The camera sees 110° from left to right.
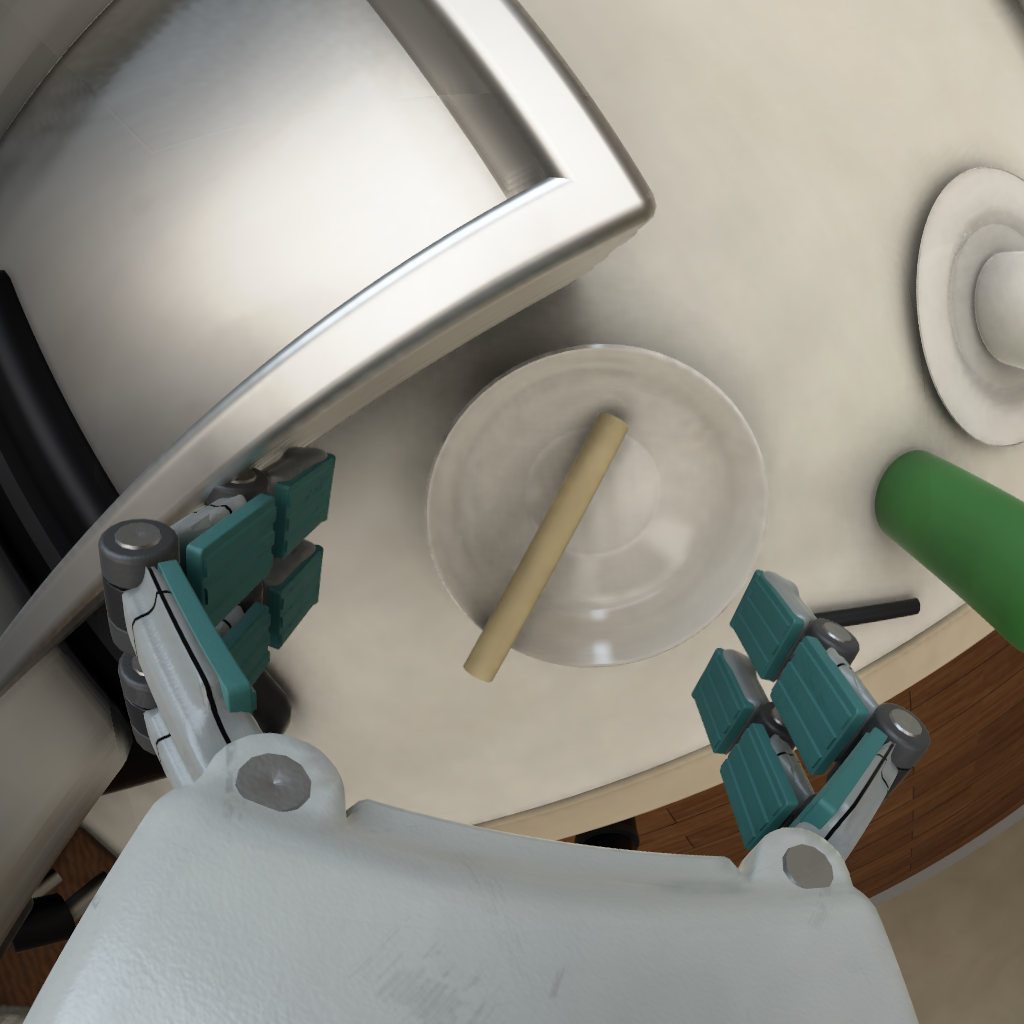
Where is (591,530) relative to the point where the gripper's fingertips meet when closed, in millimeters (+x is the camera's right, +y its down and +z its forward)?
(37, -11, 137)

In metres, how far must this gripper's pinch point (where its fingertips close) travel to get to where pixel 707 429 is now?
0.14

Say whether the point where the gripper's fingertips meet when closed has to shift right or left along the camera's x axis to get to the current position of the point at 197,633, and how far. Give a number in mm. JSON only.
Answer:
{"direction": "left", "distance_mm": 48}

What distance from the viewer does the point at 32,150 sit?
0.19 meters

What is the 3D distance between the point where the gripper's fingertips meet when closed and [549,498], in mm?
135

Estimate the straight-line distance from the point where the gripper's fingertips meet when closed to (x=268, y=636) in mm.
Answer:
71

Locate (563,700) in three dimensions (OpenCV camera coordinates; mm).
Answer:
(34, 125, 338)

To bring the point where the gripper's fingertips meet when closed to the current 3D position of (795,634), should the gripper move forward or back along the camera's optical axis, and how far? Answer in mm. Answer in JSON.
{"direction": "back", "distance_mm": 30}

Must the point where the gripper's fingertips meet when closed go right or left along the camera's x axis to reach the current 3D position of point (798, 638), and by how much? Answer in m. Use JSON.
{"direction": "right", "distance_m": 0.066}

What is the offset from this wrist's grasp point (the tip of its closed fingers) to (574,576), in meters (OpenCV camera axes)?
(0.029, 0.014, 0.143)

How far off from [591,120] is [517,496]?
215 mm

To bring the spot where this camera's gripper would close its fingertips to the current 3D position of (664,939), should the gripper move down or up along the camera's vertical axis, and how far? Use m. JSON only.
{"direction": "down", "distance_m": 0.018}

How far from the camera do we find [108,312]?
0.760ft

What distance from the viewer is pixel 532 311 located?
25.0cm

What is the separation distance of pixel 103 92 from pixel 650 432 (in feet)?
1.27

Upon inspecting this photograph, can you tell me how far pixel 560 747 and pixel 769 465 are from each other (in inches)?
9.35

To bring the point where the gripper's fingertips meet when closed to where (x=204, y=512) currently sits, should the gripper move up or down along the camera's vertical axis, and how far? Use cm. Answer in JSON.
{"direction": "up", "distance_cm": 2.1}

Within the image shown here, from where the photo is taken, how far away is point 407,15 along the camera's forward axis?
0.291ft

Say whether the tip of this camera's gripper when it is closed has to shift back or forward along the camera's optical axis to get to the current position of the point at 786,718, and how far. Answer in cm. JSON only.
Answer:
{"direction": "back", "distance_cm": 4.2}

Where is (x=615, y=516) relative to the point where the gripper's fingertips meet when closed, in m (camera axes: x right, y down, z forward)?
(0.050, -0.019, 0.133)
